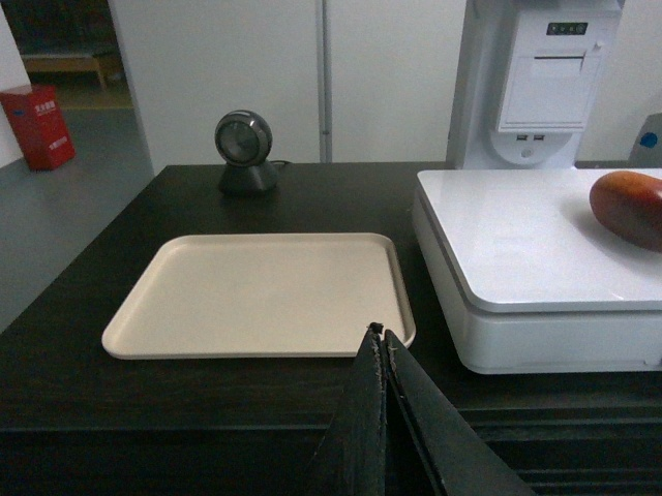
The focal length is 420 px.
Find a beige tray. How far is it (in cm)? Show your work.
Position in the image: (233, 295)
Opposite edges: (128, 297), (406, 293)
Size in pixels = sqrt((406 - 128)^2 + (297 - 293)^2) = 278 px
Actual size: about 29.8 cm
Distance from the camera = focal length * actual size / size in pixels = 420 * 29.8 / 278 = 45.0 cm
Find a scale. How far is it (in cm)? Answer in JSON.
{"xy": [541, 322], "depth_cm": 32.1}
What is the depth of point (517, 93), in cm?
52.9
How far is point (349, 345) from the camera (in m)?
0.393
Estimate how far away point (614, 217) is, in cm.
38.3
